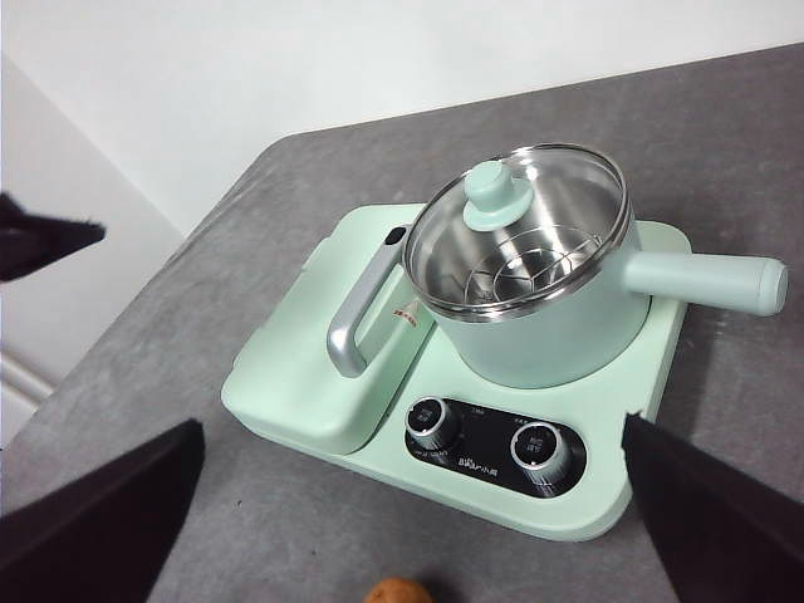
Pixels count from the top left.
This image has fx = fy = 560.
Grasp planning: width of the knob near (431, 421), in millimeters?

37

